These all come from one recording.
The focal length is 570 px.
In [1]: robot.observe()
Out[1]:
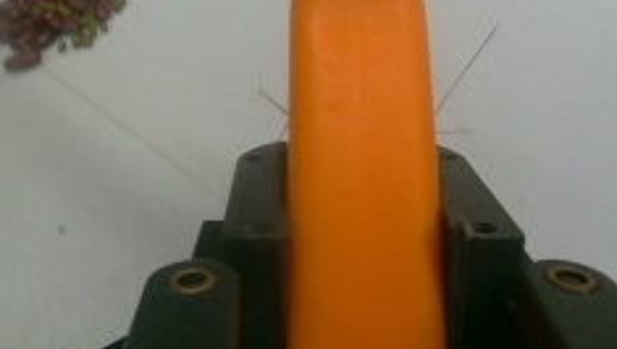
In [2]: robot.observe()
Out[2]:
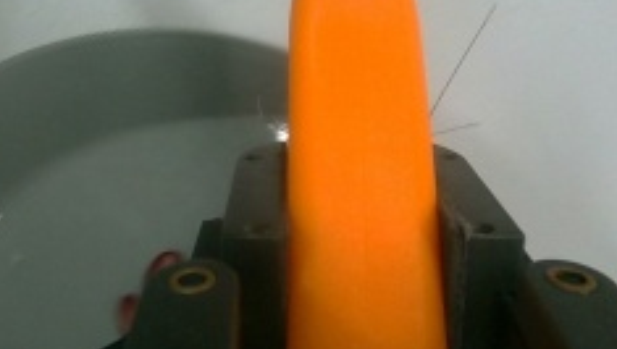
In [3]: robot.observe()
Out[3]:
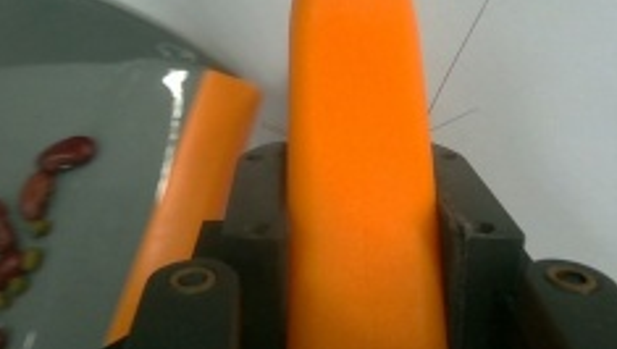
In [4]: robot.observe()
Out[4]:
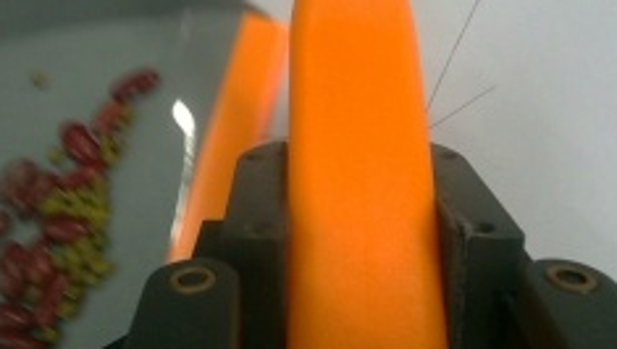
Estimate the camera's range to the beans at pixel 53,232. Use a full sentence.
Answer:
Looking through the camera, the beans at pixel 53,232 are about 165mm away.
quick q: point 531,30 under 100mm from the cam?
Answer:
No
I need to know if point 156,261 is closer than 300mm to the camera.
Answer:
Yes
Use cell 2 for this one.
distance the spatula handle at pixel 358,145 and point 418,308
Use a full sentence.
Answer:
Measured point to point, the spatula handle at pixel 358,145 and point 418,308 are 26mm apart.
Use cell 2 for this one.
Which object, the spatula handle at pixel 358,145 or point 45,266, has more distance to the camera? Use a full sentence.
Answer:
As for the spatula handle at pixel 358,145 and point 45,266, the farther away is point 45,266.
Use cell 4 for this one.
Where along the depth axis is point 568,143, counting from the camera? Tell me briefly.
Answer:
In camera coordinates, point 568,143 has a depth of 171mm.
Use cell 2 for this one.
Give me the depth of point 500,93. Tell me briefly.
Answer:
Looking through the camera, point 500,93 is about 206mm away.
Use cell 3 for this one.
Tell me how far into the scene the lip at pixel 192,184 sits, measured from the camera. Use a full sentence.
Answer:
The picture puts the lip at pixel 192,184 at a depth of 148mm.
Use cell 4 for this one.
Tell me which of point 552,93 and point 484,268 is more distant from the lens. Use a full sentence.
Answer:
Depth comparison of point 552,93 and point 484,268: the farther is point 552,93.
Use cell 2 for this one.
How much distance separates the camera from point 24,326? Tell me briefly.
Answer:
The estimated depth of point 24,326 from the camera is 182mm.
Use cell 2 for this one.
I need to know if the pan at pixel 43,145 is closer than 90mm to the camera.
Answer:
No
